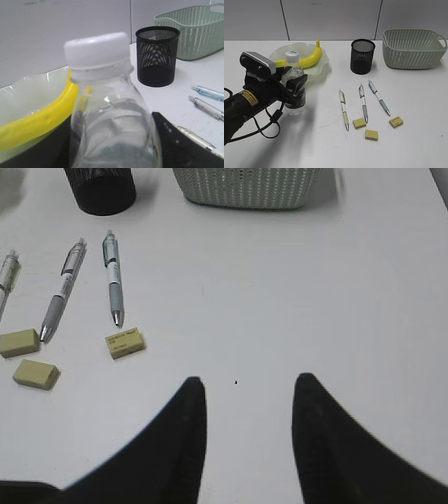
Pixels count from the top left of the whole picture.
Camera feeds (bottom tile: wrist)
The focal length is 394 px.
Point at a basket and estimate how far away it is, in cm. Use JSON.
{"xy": [249, 176], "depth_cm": 47.0}
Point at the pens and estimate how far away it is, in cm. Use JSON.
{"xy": [112, 277], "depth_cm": 43.4}
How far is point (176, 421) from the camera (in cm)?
9.0
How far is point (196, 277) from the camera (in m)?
0.444
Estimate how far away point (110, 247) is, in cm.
46.0
